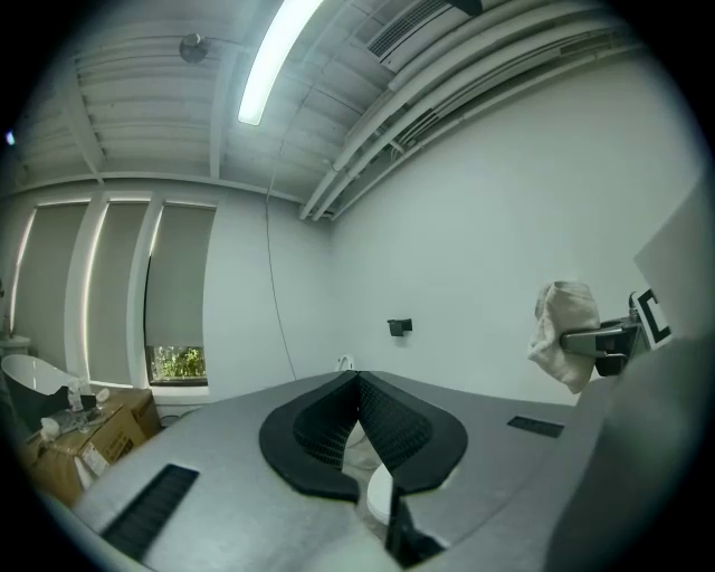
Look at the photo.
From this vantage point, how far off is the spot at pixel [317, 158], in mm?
1710

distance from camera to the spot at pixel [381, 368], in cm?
156.8

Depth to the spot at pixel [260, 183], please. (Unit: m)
1.789

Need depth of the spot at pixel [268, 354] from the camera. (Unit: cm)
171.3

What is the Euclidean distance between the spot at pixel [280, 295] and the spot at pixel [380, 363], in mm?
1378

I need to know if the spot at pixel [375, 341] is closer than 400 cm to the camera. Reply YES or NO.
YES

